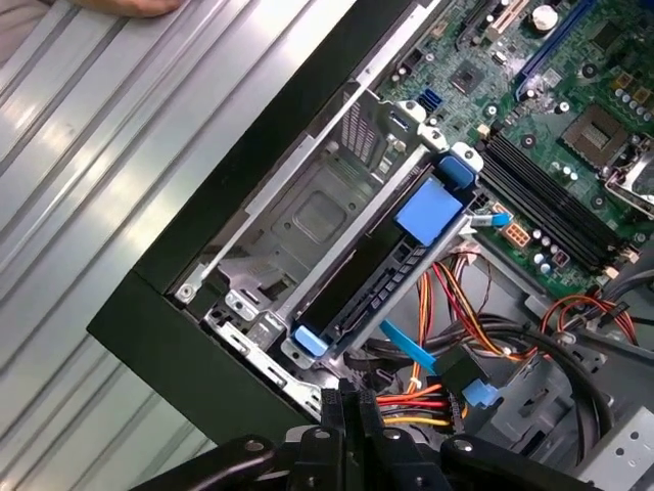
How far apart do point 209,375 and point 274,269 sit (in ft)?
0.474

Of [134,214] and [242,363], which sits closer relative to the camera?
[242,363]

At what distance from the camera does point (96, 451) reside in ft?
1.186

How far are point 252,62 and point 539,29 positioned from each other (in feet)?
0.778

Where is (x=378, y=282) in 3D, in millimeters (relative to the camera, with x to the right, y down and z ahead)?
(25, 15, 197)

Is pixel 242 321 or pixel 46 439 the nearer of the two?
pixel 242 321

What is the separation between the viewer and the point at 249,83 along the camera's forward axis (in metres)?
0.351

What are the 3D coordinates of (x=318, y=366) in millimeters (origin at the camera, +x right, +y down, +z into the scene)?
(-4, 58, 203)

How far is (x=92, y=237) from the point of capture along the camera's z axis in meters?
0.359

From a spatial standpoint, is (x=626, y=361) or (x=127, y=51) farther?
(x=127, y=51)

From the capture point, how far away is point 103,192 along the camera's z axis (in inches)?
14.05

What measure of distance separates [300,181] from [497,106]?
0.172m

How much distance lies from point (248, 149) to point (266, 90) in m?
0.199

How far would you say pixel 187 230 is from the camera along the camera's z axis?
0.178m

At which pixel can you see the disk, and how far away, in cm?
(358, 292), 19.7 cm

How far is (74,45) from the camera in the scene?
354 mm

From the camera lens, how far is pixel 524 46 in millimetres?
327

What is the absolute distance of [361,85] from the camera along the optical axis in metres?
0.182
